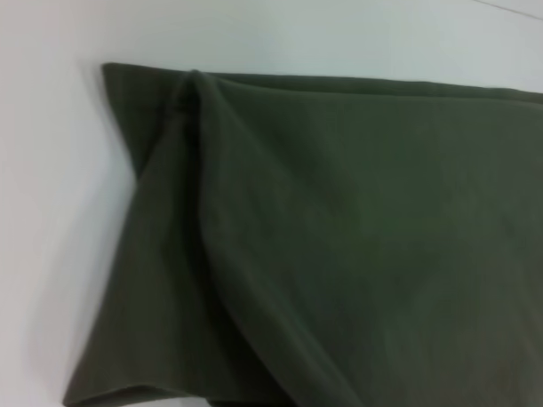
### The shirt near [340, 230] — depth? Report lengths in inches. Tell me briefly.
The camera is separated from the shirt near [340, 230] by 12 inches.

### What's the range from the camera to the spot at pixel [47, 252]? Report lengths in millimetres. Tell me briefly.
The spot at pixel [47, 252] is at a depth of 214 millimetres.

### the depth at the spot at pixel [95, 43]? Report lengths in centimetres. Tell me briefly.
The spot at pixel [95, 43] lies at roughly 26 centimetres from the camera.

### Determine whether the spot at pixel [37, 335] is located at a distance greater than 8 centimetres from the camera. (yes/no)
Yes

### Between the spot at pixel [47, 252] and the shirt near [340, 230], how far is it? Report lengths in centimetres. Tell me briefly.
Between the shirt near [340, 230] and the spot at pixel [47, 252], the distance is 15 centimetres.

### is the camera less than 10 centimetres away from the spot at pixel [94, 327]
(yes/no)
No

